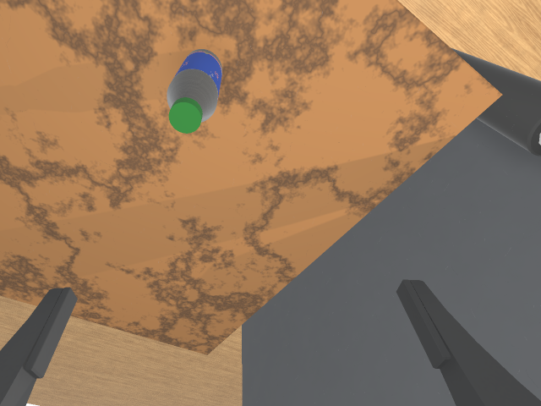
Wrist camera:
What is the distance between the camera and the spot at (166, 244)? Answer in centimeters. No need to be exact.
The depth is 60 centimeters.
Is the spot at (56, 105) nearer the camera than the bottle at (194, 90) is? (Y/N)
N.
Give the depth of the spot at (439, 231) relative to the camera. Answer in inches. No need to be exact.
The depth is 24 inches.
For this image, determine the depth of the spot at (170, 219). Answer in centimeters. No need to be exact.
56 centimeters or so.
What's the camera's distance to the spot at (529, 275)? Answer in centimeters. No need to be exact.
Approximately 46 centimeters.
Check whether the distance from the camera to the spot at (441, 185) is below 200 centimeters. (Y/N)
Y.
